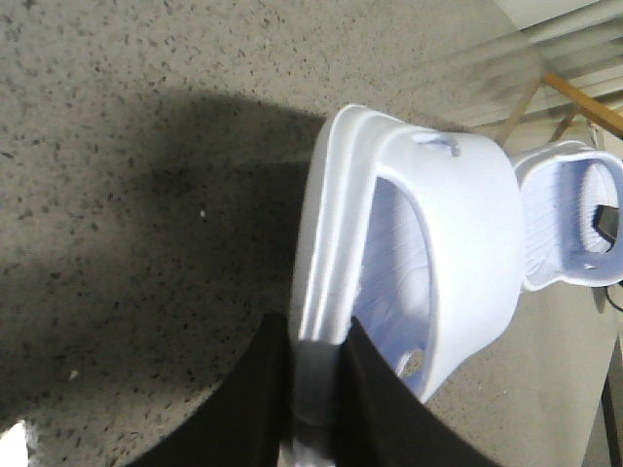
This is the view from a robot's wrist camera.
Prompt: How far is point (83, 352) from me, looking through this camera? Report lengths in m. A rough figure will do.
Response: 0.14 m

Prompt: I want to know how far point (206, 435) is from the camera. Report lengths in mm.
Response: 66 mm

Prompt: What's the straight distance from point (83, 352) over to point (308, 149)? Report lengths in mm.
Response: 141 mm

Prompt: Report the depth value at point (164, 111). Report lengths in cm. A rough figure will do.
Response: 17 cm

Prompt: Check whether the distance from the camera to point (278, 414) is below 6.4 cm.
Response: no

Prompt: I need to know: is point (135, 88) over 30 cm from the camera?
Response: no

